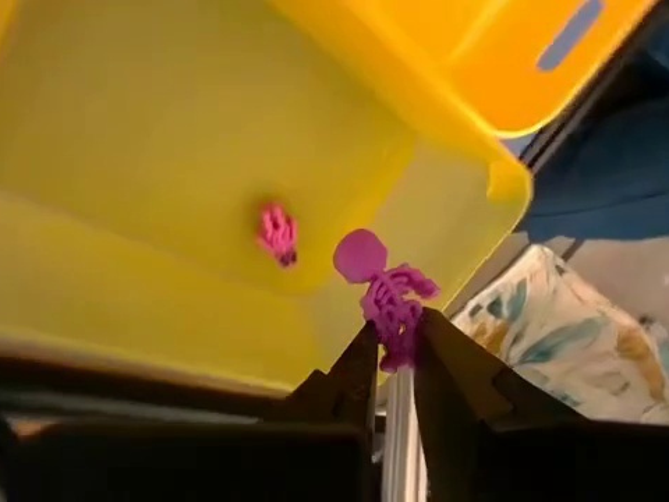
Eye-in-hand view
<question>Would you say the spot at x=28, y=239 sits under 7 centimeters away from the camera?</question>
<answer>nope</answer>
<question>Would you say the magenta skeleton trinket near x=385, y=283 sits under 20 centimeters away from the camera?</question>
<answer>yep</answer>
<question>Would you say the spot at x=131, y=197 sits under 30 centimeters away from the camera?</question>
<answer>yep</answer>
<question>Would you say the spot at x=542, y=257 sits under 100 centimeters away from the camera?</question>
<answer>nope</answer>
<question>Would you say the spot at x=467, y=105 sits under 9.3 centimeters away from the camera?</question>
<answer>nope</answer>
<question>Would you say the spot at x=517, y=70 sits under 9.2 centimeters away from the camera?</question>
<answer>nope</answer>
